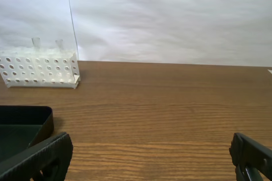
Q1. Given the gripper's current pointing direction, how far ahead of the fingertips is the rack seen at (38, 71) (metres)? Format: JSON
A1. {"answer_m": 0.290}

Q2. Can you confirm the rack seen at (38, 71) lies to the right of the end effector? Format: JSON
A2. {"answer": false}

